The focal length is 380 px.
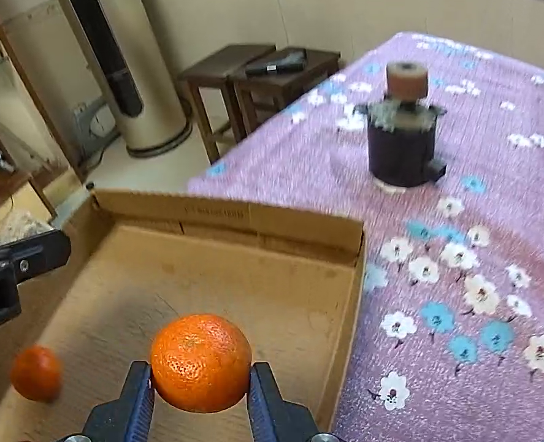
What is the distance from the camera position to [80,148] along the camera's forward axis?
195.0cm

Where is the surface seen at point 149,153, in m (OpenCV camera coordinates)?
(-0.631, -0.370, 1.913)

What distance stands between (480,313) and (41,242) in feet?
0.812

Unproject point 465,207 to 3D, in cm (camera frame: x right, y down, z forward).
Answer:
(15.2, -1.5, 26.8)

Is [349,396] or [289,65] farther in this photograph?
[289,65]

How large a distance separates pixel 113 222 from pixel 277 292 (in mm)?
149

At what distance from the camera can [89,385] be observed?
190 mm

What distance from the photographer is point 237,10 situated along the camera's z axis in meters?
1.474

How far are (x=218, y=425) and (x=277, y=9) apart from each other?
153.8 cm

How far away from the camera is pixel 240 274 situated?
0.243 meters

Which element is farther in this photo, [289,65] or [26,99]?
[26,99]

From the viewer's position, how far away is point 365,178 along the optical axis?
0.310m

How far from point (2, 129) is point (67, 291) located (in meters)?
1.813

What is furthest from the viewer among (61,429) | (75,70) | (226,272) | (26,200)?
(75,70)

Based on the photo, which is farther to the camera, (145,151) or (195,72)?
(145,151)

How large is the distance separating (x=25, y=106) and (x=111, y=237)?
70.37 inches

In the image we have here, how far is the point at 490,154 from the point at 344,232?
0.681ft

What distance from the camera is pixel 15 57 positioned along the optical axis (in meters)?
1.357

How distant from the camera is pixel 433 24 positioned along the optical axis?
1.045 meters

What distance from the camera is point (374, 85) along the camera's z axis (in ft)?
1.397

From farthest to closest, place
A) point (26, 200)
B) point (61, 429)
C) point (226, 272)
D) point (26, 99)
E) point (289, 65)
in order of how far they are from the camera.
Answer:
point (26, 99) → point (26, 200) → point (289, 65) → point (226, 272) → point (61, 429)

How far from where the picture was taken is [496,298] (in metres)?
0.206

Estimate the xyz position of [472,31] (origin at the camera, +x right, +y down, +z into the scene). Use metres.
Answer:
(0.660, -0.613, 0.972)
